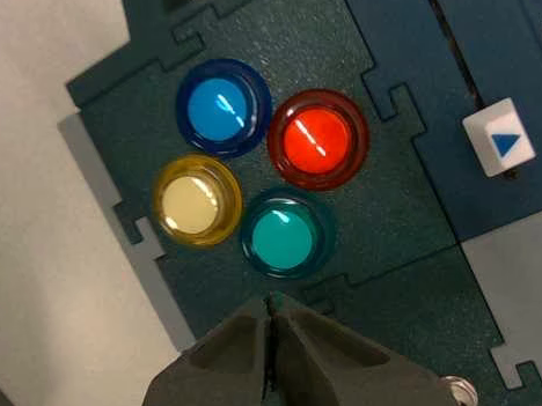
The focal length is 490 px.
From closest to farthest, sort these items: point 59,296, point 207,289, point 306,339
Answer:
point 306,339 → point 207,289 → point 59,296

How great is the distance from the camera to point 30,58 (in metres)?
0.27

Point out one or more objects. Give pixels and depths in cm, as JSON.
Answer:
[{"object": "green button", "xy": [285, 236], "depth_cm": 16.2}, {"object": "blue button", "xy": [222, 108], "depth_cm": 15.9}, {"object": "box", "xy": [400, 214], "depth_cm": 16.3}]

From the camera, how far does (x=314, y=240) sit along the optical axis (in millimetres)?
162

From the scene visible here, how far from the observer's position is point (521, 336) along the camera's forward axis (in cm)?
16.3

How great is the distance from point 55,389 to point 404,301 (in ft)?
0.82

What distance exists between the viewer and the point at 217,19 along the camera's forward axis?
16.2 cm

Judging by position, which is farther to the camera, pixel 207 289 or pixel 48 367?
pixel 48 367

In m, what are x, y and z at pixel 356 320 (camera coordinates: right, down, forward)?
(0.029, 0.041, 0.172)

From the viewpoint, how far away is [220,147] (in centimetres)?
16.5

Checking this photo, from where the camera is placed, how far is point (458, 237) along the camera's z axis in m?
0.16

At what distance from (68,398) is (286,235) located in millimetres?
231

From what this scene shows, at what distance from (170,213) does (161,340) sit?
144 mm

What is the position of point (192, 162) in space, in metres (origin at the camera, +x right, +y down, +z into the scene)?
(-0.027, -0.014, 0.170)

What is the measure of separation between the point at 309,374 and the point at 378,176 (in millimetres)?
85

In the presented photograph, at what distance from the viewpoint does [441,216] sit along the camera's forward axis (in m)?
0.16

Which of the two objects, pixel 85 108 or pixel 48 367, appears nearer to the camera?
pixel 85 108

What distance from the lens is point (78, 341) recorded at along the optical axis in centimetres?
29.7
